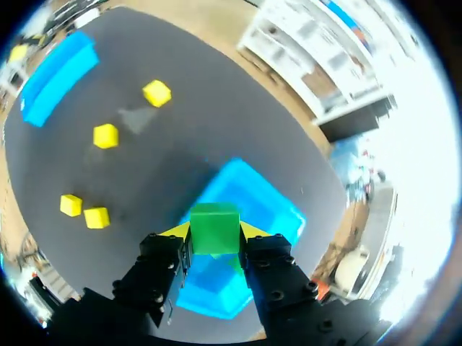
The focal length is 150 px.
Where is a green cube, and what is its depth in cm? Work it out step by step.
Position in the image: (215, 228)
Edge pixels: (190, 229), (239, 229)
Apparent span = 239 − 190 = 49 px
Actual span ≈ 3.2 cm
Distance = focal length × actual span / apparent span = 150 × 3.2 / 49 = 9.8 cm
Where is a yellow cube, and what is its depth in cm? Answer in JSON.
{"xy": [156, 91], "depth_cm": 21.5}
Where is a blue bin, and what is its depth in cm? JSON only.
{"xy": [215, 291], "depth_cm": 22.3}
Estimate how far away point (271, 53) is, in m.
1.04
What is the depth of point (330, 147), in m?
1.37
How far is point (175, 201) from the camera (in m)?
0.23
